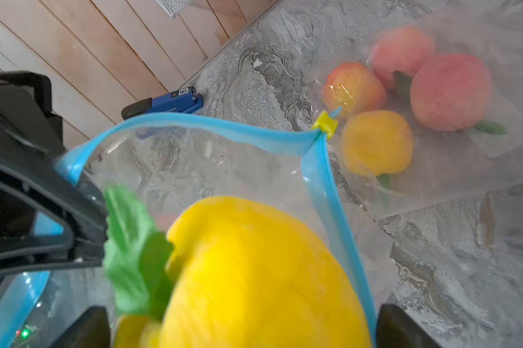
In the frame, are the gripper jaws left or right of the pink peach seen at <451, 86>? Left.
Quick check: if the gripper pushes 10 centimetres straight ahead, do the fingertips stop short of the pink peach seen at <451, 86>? Yes.
